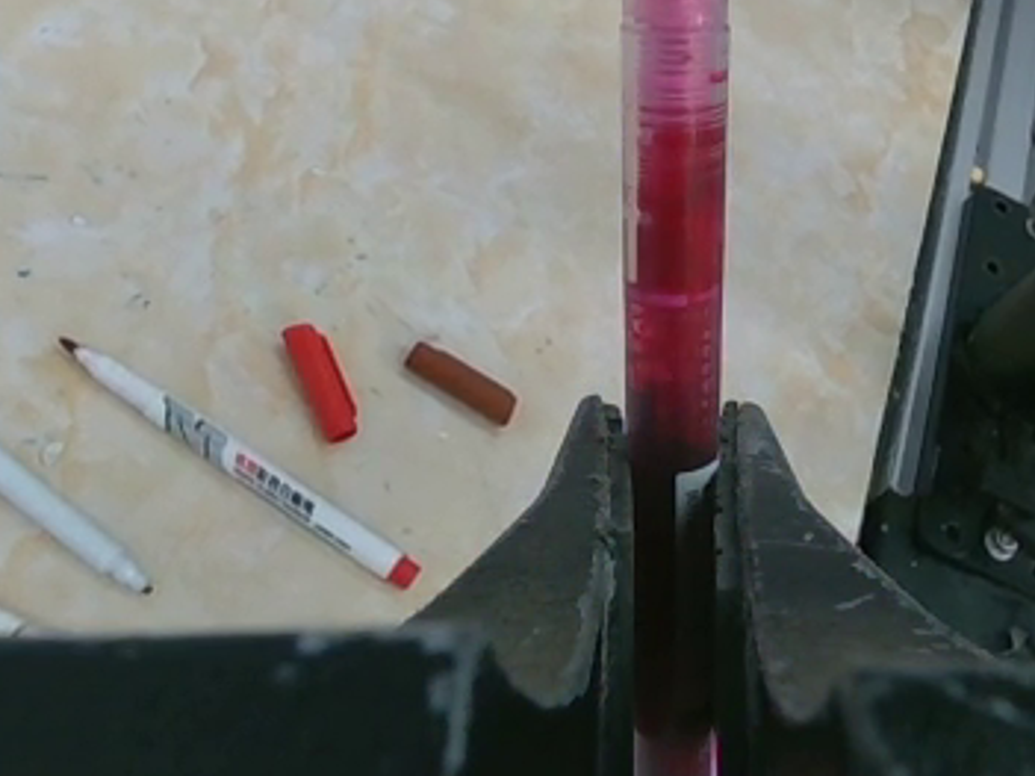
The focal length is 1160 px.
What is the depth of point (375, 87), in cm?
46.5
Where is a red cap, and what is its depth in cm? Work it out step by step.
Position in the image: (325, 388)
Edges: (298, 325), (346, 436)
Size in the image = √((346 - 298)² + (436 - 325)²) = 121 px
True size ≈ 4.2 cm
Distance from the camera = focal length · true size / size in the image = 1160 · 4.2 / 121 = 40.3 cm
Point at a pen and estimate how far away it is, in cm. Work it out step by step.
Position in the image: (169, 414)
Edges: (59, 341), (414, 580)
Size in the image = √((414 - 59)² + (580 - 341)²) = 428 px
True size ≈ 13.5 cm
Distance from the camera = focal length · true size / size in the image = 1160 · 13.5 / 428 = 36.6 cm
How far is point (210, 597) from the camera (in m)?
0.34
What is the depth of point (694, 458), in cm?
11.2
